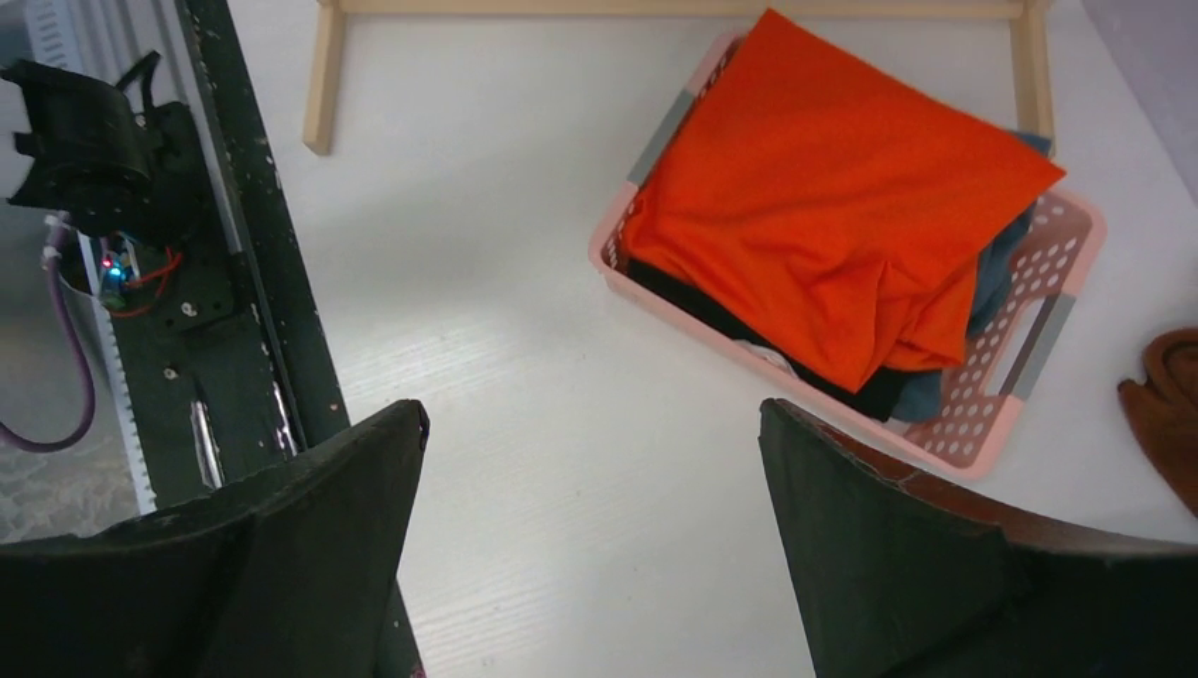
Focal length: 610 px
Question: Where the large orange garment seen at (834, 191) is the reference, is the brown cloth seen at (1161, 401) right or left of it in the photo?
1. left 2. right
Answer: 2

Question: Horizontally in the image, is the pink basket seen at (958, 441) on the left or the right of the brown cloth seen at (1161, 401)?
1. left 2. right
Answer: 1

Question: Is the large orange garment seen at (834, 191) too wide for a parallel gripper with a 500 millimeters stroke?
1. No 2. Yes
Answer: 1

